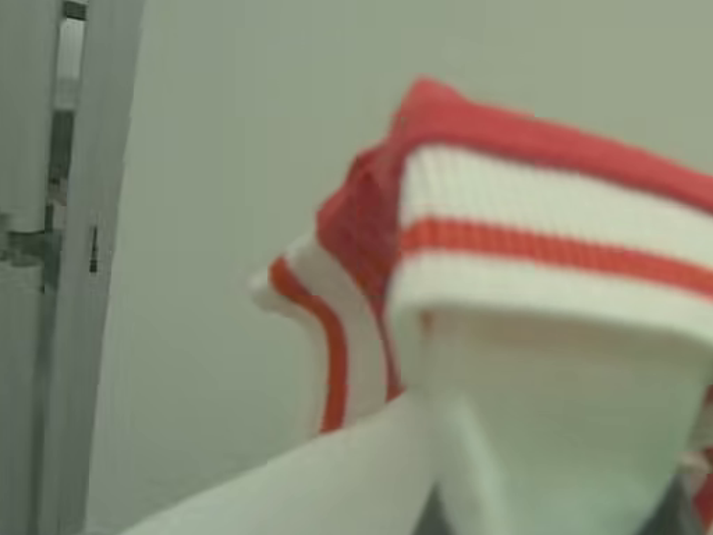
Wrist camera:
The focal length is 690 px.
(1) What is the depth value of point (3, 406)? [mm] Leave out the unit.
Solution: 593
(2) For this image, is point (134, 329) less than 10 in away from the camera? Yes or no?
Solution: No.
